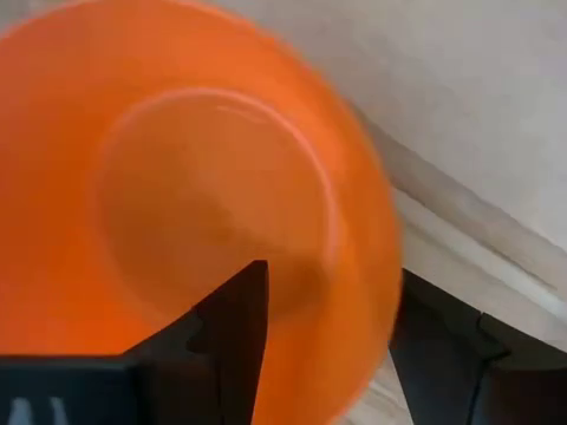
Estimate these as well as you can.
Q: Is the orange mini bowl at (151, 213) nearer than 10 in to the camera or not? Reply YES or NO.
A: YES
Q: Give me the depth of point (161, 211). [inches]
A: 5.4
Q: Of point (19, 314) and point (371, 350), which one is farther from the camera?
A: point (19, 314)
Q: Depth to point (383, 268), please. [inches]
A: 3.8
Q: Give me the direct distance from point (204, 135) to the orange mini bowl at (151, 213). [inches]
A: 1.3
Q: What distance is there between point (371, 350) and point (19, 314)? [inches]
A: 4.0
